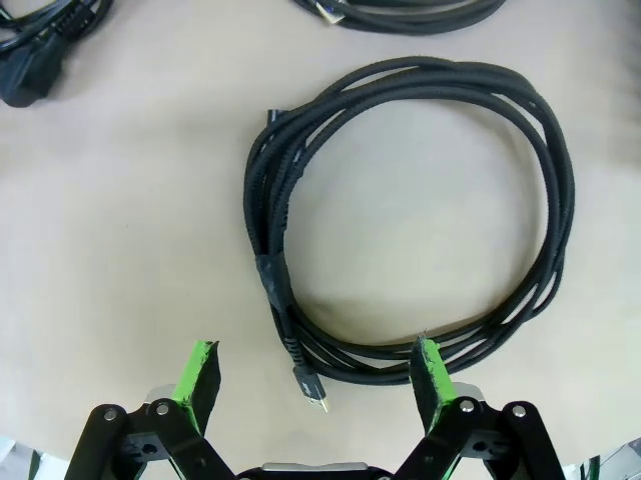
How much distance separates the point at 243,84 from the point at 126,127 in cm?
6.4

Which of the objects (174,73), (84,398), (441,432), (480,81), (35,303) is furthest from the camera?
(84,398)

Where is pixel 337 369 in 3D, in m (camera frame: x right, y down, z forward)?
(0.010, 0.067, 0.190)

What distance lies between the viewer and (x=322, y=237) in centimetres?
17.7

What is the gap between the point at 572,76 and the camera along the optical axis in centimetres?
14.4

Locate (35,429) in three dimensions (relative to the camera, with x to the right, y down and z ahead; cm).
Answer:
(-28.7, 18.6, 25.0)

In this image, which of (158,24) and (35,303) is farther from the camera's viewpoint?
(35,303)

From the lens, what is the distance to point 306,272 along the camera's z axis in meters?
0.184

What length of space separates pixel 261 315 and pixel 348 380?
5.9 cm

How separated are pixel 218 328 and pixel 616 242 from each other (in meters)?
0.252

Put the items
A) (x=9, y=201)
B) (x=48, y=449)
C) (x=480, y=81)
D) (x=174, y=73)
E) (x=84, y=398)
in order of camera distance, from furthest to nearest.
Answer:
(x=48, y=449) → (x=84, y=398) → (x=9, y=201) → (x=174, y=73) → (x=480, y=81)

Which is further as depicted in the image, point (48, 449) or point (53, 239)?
point (48, 449)

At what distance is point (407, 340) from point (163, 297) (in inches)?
5.51

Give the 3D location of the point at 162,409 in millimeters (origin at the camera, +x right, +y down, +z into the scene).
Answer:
(-45, 46, 89)

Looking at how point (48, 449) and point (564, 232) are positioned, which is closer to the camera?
point (564, 232)

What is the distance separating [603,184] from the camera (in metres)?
0.164

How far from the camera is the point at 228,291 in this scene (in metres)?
0.188

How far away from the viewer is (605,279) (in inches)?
7.25

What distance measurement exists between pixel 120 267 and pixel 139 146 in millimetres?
70

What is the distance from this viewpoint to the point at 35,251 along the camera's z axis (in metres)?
0.183

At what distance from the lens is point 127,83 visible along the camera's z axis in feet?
0.495

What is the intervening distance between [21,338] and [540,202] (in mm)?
367

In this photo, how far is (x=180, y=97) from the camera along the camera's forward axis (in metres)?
0.154
